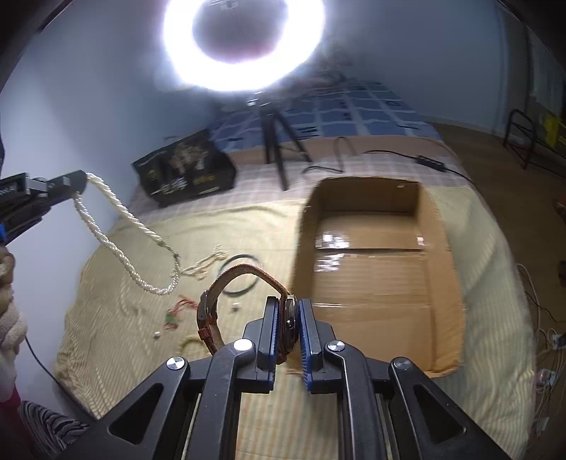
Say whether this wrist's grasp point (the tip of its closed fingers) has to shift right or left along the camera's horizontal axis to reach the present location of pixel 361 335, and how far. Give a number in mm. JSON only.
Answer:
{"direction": "right", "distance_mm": 85}

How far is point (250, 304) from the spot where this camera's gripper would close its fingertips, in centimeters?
16.8

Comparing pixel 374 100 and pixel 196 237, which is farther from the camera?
pixel 374 100

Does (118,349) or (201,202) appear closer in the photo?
(118,349)

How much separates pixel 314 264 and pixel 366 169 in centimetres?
26.2

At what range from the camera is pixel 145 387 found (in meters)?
0.049

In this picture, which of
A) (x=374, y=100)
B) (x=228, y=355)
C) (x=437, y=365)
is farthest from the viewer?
(x=374, y=100)

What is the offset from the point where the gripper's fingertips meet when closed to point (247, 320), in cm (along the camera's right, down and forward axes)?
(-5.1, 6.1, 14.1)

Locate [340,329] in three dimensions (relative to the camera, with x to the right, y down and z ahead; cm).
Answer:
(6.3, 9.6, 23.2)

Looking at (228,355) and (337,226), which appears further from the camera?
(337,226)

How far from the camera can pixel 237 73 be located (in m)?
0.291

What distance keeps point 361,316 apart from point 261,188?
326 mm

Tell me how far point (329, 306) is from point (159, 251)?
0.350m

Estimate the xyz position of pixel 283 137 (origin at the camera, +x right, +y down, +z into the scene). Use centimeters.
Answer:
(-0.5, -34.7, 63.3)

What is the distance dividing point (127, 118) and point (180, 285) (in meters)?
0.676

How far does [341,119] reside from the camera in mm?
663

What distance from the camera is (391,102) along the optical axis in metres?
0.756

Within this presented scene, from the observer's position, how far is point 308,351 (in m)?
0.075

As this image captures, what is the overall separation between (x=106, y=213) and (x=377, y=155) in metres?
0.788

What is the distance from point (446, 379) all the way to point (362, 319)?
13.4 cm

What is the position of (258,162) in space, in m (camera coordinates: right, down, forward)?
(-0.069, -0.213, 0.526)

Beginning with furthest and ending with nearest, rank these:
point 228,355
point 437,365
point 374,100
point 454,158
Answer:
1. point 374,100
2. point 454,158
3. point 437,365
4. point 228,355

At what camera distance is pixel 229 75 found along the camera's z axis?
0.293m

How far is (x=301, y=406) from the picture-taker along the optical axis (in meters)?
0.191

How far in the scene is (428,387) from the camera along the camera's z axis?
48 millimetres

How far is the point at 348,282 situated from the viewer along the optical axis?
0.269 meters

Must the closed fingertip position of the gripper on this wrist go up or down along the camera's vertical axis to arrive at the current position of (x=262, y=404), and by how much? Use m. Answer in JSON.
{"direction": "down", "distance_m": 0.145}
